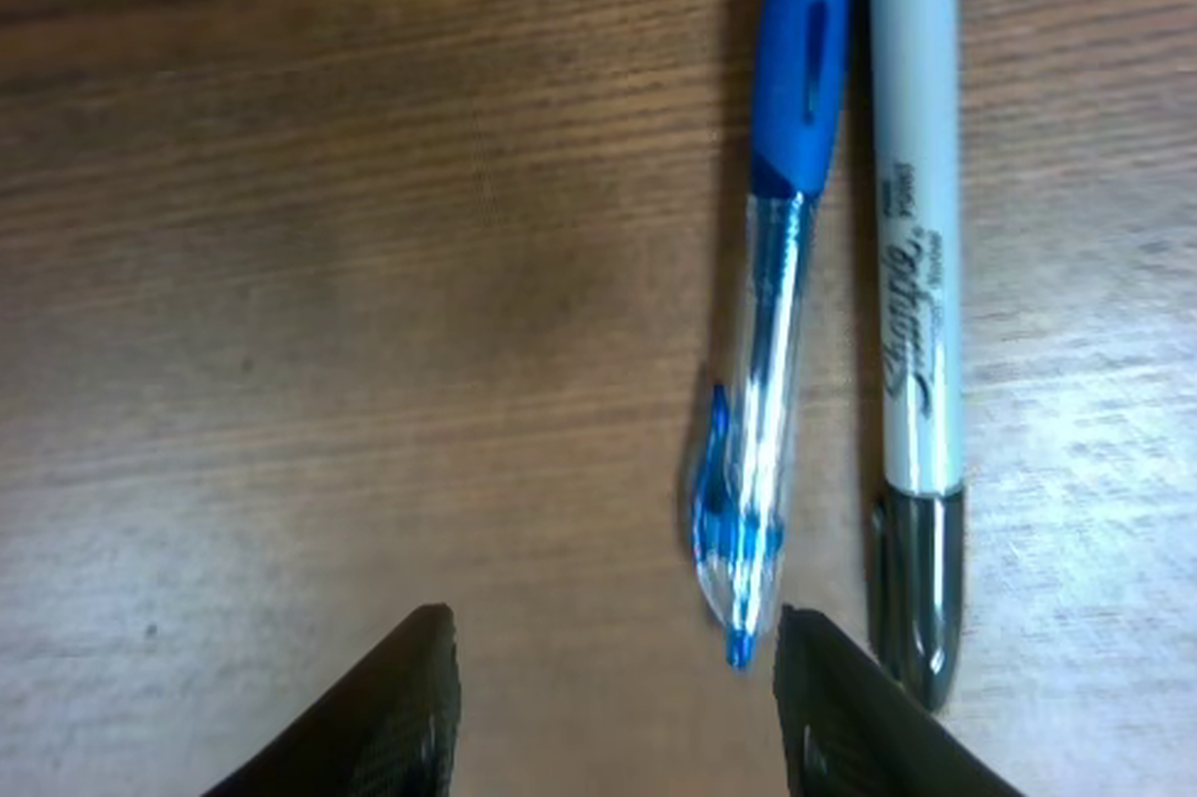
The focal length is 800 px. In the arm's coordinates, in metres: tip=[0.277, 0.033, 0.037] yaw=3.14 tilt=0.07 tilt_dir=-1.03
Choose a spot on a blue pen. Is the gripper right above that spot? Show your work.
Blue pen: at (800, 72)
Going straight down, the gripper lands at: (631, 450)
Gap right in the image ≈ 0.022 m
Gap up in the image ≈ 0.063 m
Image right, in the arm's axes = (cos(yaw), sin(yaw)) = (cos(3.14), sin(3.14)) = (-1.000, 0.002)
Image up, in the arm's axes = (-sin(yaw), cos(yaw)) = (-0.002, -1.000)
Move = gap right · image right + gap up · image up = 0.022 · (-1.000, 0.002) + 0.063 · (-0.002, -1.000) = (-0.022, -0.063) m
Target = tip + move = (0.277, 0.033) + (-0.022, -0.063) = (0.255, -0.030) m
Distance to move = √((-0.022)² + (-0.063)²) = 0.067 m
Lined up (within 0.02 m)? 0.067 ≥ 0.02, so no
